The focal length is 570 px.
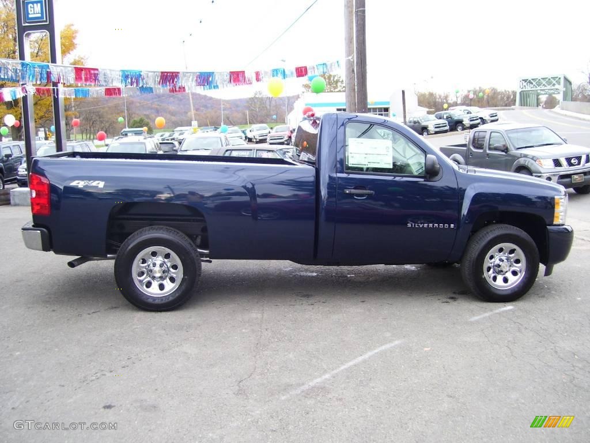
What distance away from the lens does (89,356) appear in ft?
15.5

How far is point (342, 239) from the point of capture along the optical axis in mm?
5918

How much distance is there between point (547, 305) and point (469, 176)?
5.25 feet

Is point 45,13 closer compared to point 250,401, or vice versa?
point 250,401

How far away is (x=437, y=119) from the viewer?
42.3 meters

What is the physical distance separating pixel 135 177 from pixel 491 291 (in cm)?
392

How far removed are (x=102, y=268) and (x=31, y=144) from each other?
8.47 meters

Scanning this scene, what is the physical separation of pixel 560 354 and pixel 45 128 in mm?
50109

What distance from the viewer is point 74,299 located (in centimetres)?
632

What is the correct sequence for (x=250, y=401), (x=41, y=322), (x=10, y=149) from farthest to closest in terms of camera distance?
1. (x=10, y=149)
2. (x=41, y=322)
3. (x=250, y=401)

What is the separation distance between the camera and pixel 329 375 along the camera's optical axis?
436 centimetres

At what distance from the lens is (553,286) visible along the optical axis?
22.1ft

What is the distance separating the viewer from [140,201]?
570cm

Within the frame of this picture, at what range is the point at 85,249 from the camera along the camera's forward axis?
5812 millimetres

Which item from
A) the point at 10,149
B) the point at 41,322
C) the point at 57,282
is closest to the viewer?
the point at 41,322

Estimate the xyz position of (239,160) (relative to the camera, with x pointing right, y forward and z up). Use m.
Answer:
(-0.64, 6.54, 0.71)

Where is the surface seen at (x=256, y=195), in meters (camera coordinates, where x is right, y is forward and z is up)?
(-0.40, 5.79, 0.27)

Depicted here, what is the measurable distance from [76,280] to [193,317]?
88.4 inches

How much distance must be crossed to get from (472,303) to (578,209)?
25.7 ft

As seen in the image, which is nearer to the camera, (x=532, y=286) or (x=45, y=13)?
(x=532, y=286)

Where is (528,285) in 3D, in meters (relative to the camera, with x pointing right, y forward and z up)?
(2.52, 6.12, -0.69)

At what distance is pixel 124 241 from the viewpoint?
5.82 meters
